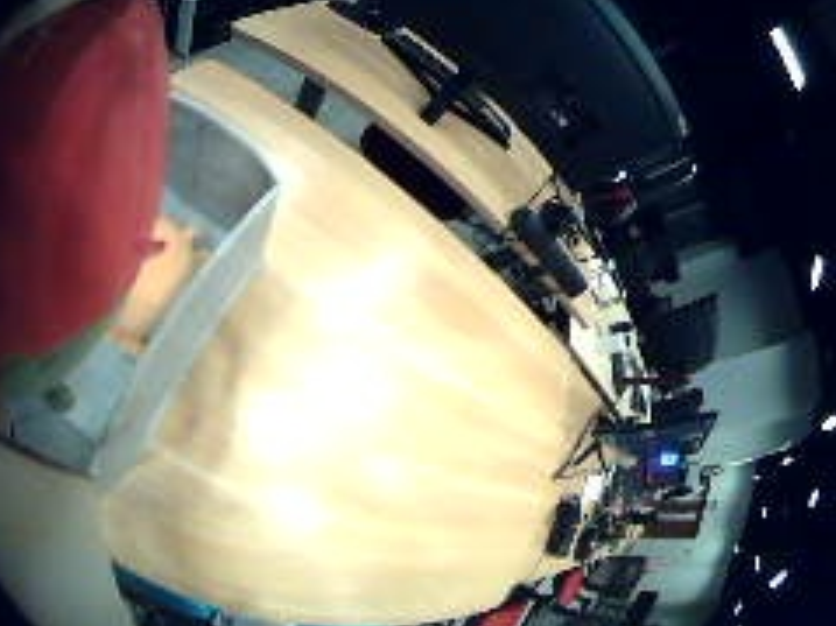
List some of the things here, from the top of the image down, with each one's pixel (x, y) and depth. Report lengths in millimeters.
1. wooden desk: [337, 54]; 439 mm
2. wooden desk: [379, 428]; 348 mm

